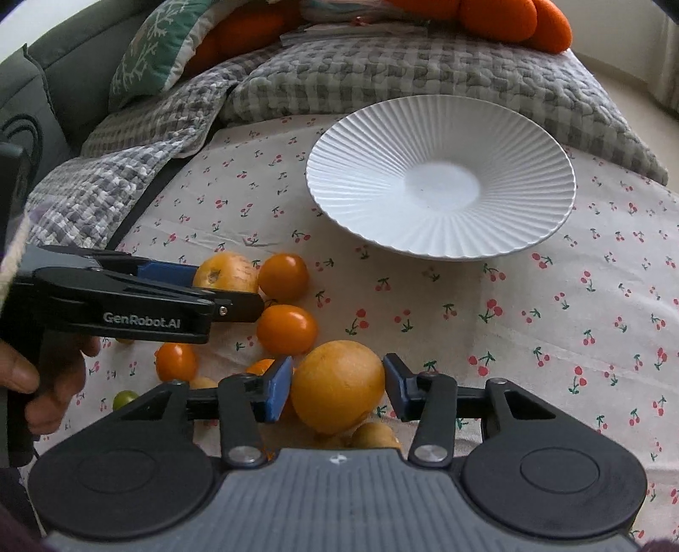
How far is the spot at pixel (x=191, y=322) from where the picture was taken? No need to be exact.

around 127 mm

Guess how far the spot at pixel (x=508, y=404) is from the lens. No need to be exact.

around 79 mm

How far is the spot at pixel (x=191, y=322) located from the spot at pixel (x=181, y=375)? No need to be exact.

around 88 mm

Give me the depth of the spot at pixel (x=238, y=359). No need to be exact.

around 207 mm

